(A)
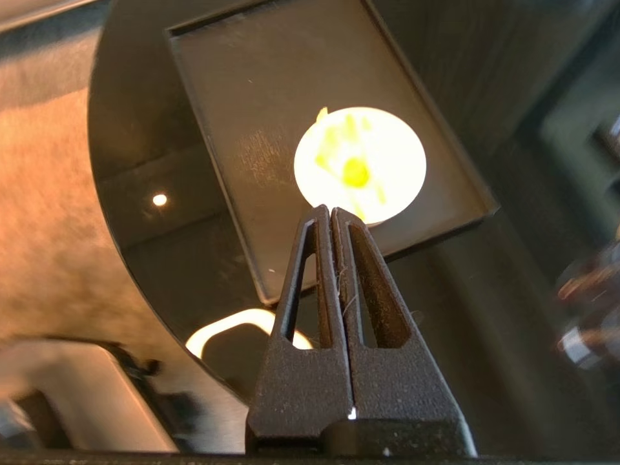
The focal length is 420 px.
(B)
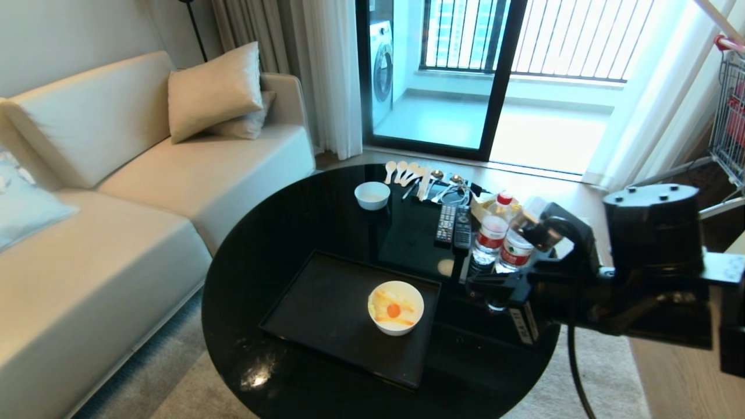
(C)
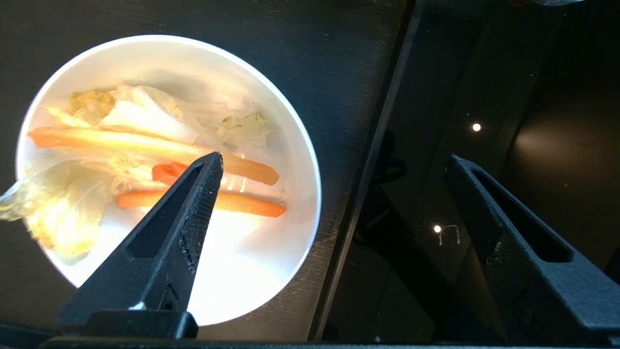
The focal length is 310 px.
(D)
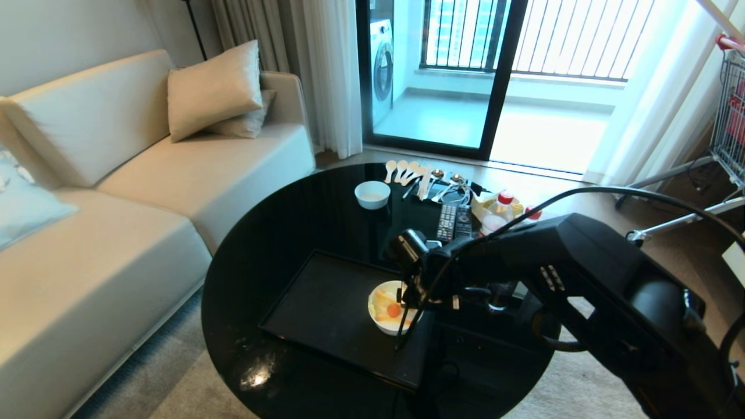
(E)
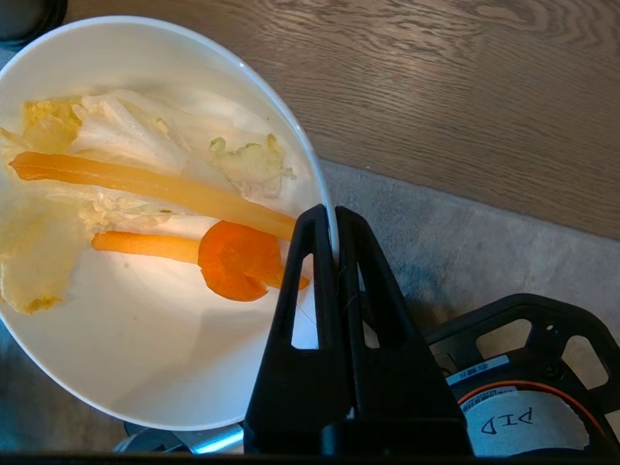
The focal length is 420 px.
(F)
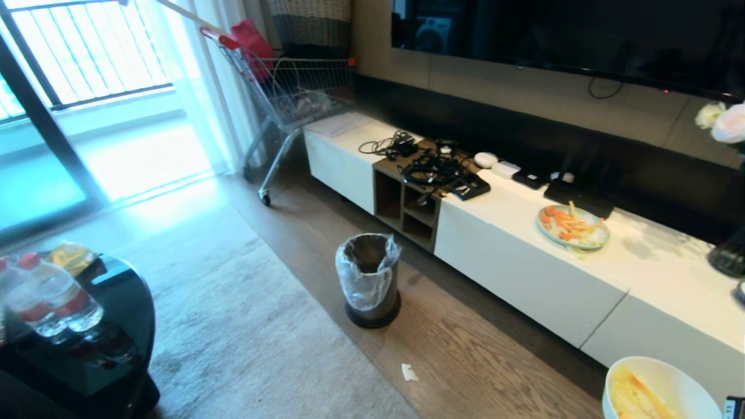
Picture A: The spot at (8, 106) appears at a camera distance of 1224mm.
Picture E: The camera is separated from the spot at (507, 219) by 716mm.
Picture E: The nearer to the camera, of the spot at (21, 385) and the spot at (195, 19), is the spot at (195, 19).
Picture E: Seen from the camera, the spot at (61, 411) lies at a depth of 973mm.
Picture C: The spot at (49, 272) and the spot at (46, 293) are 15mm apart.
